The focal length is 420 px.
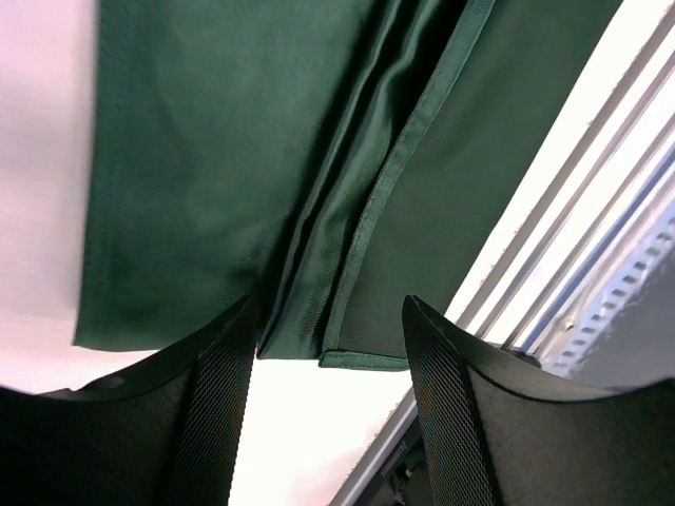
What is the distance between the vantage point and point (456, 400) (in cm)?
9.0

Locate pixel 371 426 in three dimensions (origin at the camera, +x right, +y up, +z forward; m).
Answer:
(0.021, -0.108, 0.261)

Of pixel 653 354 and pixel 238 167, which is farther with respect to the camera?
pixel 653 354

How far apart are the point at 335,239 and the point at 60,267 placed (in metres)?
0.098

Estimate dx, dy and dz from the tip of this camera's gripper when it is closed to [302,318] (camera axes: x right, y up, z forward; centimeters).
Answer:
(-1.2, -0.8, 2.1)

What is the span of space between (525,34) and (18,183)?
0.586 ft

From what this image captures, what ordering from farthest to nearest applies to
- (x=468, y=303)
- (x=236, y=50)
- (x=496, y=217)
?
(x=468, y=303) → (x=496, y=217) → (x=236, y=50)

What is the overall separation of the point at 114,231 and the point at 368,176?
0.091 metres

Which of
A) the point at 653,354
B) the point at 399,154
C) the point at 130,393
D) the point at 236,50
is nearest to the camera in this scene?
the point at 130,393

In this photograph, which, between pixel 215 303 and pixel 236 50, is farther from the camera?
pixel 215 303

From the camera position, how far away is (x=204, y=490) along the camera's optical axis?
0.089m

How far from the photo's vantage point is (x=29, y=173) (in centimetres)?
12.4

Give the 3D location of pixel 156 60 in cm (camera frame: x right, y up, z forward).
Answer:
(-5.3, 5.7, 11.9)

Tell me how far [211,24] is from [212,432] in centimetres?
11.1

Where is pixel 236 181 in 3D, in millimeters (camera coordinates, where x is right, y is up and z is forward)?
(-36, 26, 146)

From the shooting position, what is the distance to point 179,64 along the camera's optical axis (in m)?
0.122

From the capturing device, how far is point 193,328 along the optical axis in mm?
169

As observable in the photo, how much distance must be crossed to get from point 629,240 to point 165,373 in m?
0.274

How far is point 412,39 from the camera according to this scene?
133 mm

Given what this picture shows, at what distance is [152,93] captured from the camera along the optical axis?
123 millimetres

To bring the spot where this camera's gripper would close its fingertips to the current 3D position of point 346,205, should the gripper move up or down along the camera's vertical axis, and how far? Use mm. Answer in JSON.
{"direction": "up", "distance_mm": 37}

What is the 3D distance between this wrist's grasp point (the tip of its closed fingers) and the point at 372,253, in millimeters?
35

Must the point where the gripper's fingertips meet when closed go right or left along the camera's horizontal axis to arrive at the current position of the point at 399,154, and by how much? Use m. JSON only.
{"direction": "right", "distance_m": 0.026}

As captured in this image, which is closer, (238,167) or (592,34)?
(238,167)

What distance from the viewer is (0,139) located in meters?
0.117

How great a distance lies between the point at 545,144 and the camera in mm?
193

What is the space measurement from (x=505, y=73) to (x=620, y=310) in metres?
0.217
